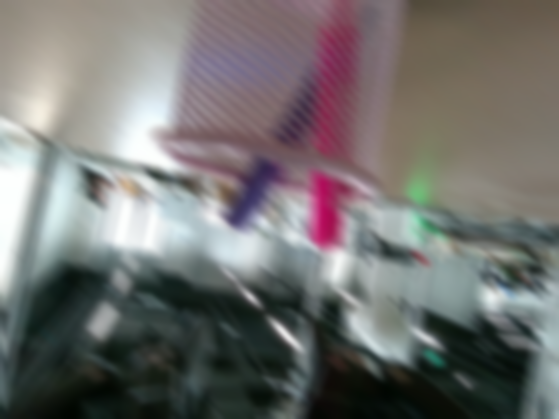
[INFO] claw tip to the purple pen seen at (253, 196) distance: 3 inches.
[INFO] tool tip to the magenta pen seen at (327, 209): 3 inches.
